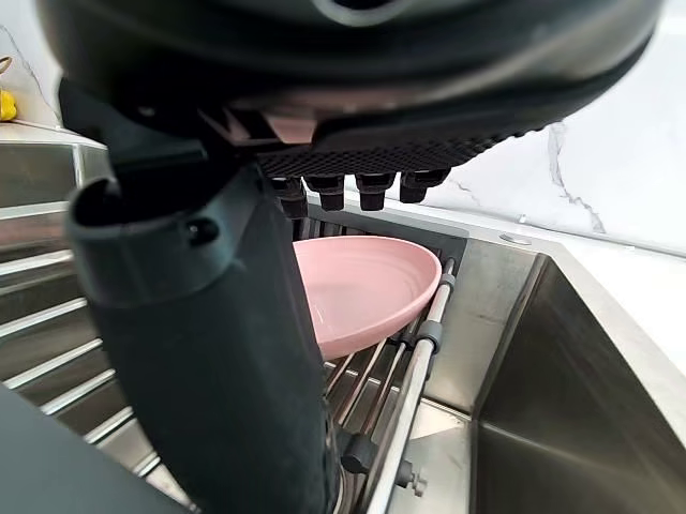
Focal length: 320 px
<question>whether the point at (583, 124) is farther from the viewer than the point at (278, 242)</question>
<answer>Yes.</answer>
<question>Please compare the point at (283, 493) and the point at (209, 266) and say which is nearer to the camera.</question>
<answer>The point at (209, 266).</answer>
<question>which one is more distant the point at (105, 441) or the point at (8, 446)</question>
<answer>The point at (105, 441).</answer>
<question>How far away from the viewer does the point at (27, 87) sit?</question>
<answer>69.8 cm.</answer>
